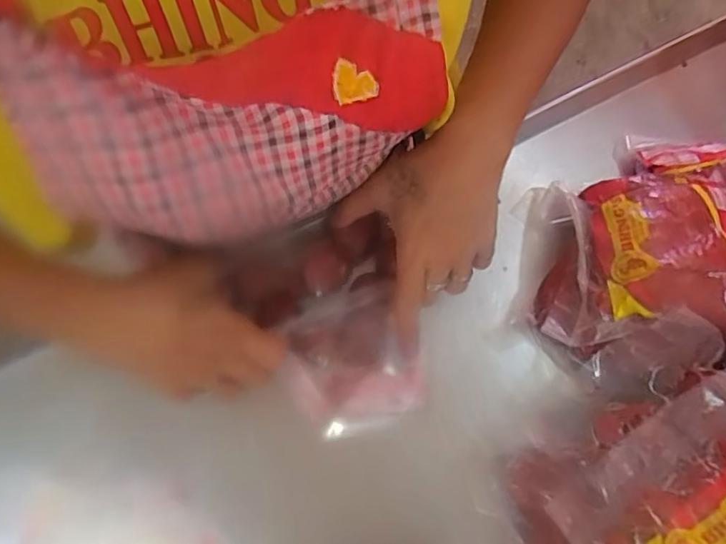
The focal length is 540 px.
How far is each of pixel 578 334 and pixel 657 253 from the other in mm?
74

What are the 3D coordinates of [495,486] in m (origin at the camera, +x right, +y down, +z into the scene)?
(0.096, 0.158, 0.403)

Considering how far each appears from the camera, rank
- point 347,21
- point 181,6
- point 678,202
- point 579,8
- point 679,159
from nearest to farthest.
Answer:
1. point 181,6
2. point 347,21
3. point 579,8
4. point 678,202
5. point 679,159

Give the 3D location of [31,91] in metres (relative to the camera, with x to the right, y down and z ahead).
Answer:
(-0.134, -0.074, 0.207)

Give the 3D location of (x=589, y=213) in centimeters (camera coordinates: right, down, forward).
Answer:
(17.2, -4.5, 42.7)

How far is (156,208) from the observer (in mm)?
255

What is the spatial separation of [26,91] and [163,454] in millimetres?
314

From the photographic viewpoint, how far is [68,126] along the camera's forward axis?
221mm

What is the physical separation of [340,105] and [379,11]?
4.7 cm

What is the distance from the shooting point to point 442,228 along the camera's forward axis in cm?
36.2

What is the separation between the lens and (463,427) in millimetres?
428

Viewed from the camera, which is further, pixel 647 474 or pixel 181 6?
pixel 647 474

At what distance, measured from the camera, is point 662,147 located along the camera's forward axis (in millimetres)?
467

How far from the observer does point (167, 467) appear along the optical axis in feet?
1.39

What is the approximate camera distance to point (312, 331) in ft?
1.32

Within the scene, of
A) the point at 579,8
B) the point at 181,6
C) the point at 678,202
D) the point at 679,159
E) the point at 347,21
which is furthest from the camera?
the point at 679,159

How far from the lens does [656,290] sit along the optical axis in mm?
375

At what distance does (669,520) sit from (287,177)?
31.5 cm

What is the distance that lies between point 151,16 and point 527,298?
0.35m

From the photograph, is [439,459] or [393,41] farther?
[439,459]

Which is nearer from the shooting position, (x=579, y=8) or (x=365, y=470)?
(x=579, y=8)

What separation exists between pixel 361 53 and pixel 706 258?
274mm

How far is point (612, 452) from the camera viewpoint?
374mm
